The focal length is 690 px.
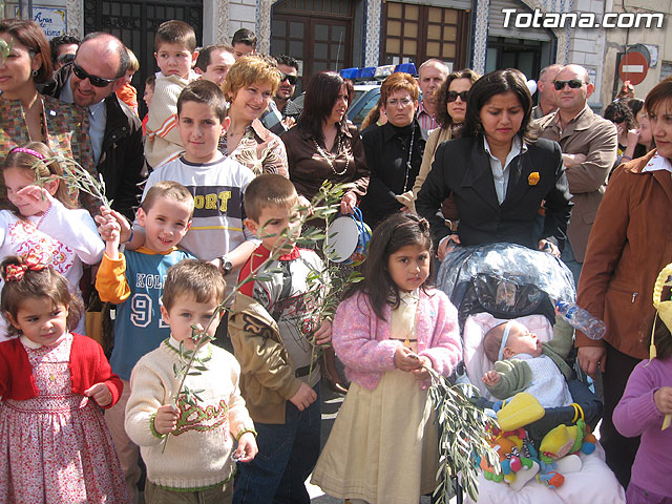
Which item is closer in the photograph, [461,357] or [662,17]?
[461,357]

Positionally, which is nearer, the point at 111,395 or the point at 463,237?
the point at 111,395

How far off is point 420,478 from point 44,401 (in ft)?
4.94

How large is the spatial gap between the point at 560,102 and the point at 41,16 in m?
9.42

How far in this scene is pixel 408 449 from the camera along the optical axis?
9.04 feet

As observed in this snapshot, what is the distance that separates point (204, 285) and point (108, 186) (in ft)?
4.78

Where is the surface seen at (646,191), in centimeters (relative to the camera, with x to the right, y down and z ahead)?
(129, -25, 288)

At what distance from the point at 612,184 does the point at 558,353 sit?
80 cm

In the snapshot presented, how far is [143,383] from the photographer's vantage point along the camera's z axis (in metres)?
2.48

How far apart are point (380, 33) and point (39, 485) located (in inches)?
524

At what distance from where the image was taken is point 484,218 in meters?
3.53

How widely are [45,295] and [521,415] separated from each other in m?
1.93

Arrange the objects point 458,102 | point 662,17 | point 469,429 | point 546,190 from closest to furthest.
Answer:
point 469,429, point 546,190, point 458,102, point 662,17

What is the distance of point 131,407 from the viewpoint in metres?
2.45

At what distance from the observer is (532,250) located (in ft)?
11.2

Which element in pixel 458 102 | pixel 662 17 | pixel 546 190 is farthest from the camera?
pixel 662 17

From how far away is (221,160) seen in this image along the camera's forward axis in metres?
3.48

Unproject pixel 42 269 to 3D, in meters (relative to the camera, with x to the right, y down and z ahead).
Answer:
(-1.16, 0.07, 2.74)

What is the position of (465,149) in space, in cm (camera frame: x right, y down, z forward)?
(68, -53, 359)

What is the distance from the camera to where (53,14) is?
37.5ft

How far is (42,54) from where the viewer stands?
338 centimetres

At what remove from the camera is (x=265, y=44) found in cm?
1316

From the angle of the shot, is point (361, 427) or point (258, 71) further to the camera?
point (258, 71)
